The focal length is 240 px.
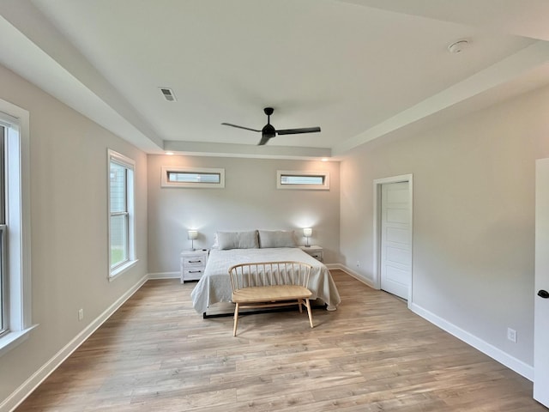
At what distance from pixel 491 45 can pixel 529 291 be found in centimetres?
215

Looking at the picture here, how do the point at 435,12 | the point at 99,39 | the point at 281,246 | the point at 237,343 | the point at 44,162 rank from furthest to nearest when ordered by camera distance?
the point at 281,246
the point at 237,343
the point at 44,162
the point at 99,39
the point at 435,12

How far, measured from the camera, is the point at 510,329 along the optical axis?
91.0 inches

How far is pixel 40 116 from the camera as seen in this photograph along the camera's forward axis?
212 cm

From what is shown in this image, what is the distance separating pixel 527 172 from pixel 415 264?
1782mm

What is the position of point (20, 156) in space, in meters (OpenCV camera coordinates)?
(-2.02, -0.39, 1.89)

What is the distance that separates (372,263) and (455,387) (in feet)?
8.38

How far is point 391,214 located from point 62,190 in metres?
4.57

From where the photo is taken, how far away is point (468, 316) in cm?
272

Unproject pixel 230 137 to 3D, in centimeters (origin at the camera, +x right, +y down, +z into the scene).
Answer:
(-83, -129, 450)

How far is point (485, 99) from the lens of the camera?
236 cm

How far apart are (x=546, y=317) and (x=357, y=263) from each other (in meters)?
3.31

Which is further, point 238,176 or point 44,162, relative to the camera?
point 238,176

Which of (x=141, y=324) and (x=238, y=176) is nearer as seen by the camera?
(x=141, y=324)

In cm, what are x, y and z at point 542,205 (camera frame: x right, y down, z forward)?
(212, 0, 188)

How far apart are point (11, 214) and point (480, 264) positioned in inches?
174

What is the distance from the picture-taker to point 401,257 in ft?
12.9

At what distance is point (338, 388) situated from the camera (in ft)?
6.67

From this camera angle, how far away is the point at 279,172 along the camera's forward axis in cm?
555

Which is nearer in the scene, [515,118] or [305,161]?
[515,118]

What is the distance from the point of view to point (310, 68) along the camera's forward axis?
86.7 inches

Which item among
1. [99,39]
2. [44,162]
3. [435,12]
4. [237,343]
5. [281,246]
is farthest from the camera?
[281,246]

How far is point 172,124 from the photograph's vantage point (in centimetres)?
384
